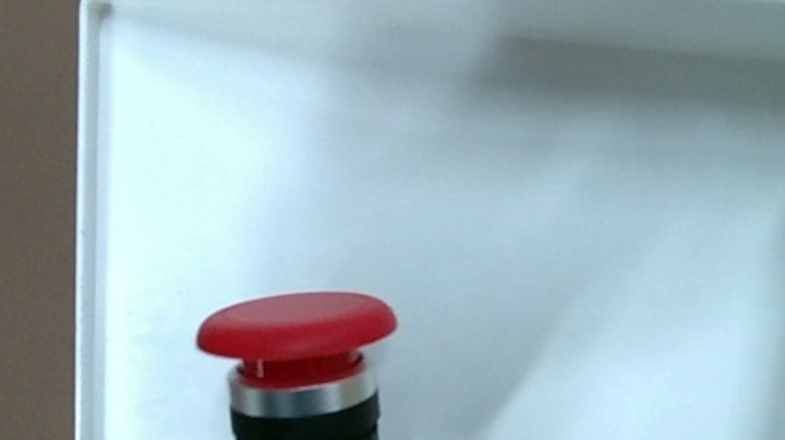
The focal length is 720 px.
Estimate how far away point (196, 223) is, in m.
0.161
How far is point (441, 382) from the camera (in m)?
0.168
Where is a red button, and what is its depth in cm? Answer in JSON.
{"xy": [303, 339], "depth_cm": 13.6}
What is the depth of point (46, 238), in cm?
32.9
